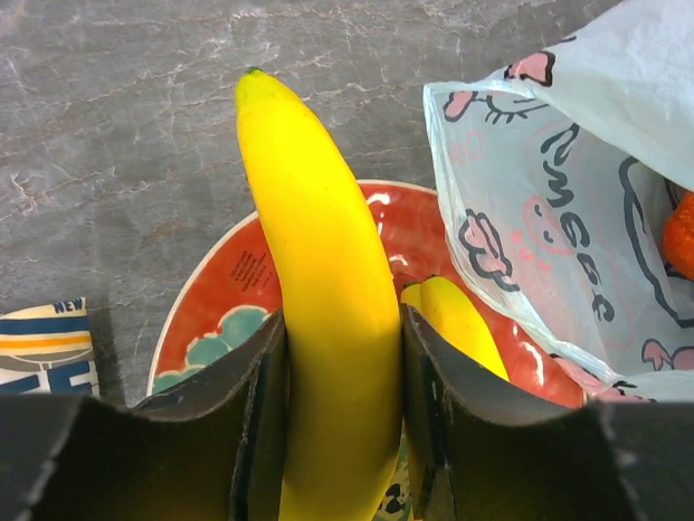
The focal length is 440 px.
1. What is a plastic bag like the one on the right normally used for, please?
Carrying or storing items.
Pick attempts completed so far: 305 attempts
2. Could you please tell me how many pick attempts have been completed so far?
So far, 305 pick attempts have been completed.
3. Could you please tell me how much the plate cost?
I'm sorry, but I can't tell the plate's price from a photo.
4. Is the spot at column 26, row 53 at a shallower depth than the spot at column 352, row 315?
nope
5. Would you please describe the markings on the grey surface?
The grey surface has thin, irregular lighter and darker veins, much like marble or stone.
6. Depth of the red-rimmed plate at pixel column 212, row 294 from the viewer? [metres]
approximately 0.212m
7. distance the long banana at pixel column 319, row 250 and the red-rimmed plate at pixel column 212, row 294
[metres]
approximately 0.114m
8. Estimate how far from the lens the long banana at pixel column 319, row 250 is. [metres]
approximately 0.115m
